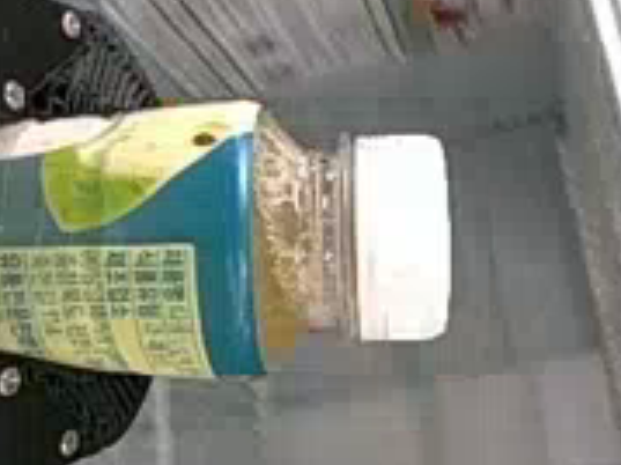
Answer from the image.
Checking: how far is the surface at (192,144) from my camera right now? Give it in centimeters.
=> ~13.3 cm
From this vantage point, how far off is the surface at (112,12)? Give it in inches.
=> ~16.4 in
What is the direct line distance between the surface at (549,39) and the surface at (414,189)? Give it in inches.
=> ~15.2 in
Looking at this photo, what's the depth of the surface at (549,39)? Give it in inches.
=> ~18.7 in
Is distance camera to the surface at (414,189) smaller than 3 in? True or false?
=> False
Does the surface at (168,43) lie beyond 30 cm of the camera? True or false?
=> True
